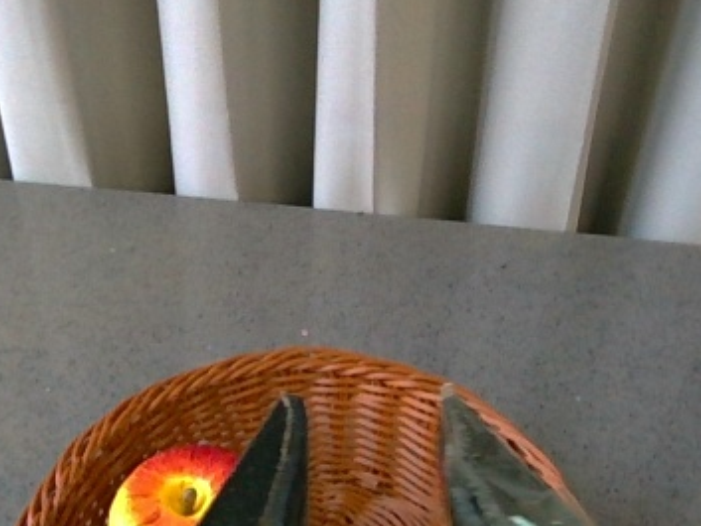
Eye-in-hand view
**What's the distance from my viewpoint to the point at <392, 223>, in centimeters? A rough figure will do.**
66

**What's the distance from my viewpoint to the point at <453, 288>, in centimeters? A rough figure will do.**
59

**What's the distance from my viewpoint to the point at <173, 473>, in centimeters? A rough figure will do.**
33

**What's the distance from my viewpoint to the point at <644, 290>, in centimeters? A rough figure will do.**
60

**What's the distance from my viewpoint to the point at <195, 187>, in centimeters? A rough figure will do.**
67

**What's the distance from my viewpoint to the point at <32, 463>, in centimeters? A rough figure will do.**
43

